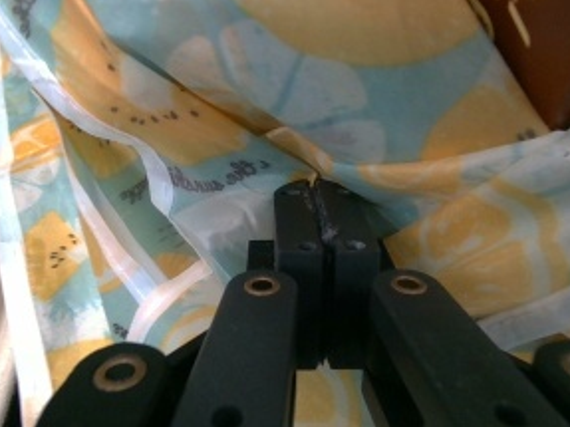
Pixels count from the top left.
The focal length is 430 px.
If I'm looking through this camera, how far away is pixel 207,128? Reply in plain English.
Relative to the camera, pixel 207,128 sits at a depth of 0.117m.
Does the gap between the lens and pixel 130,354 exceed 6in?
No.
